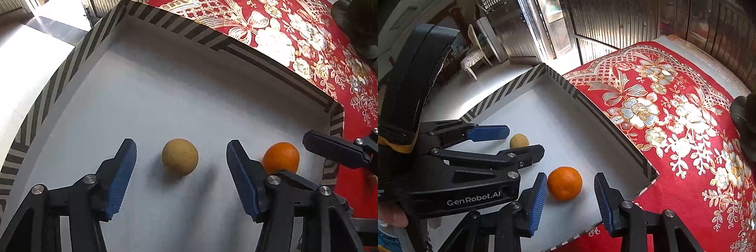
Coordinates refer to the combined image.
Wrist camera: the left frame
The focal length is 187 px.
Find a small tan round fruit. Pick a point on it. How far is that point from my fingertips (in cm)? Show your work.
Where the fingertips would meet: at (180, 147), depth ~ 13.1 cm
Small tan round fruit: at (180, 157), depth ~ 11.2 cm
Forward = object depth - fingertip depth = 11.2 - 13.1 = -1.9 cm
Right of the fingertips ~ 0.0 cm
Down from the fingertips ~ 0.1 cm
Straight-line distance = sqrt(forward**2 + right**2 + down**2) = sqrt((-1.9)**2 + 0.0**2 + 0.1**2) = 1.9 cm
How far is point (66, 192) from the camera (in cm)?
6.7
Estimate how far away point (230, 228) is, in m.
0.11
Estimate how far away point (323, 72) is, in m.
0.18
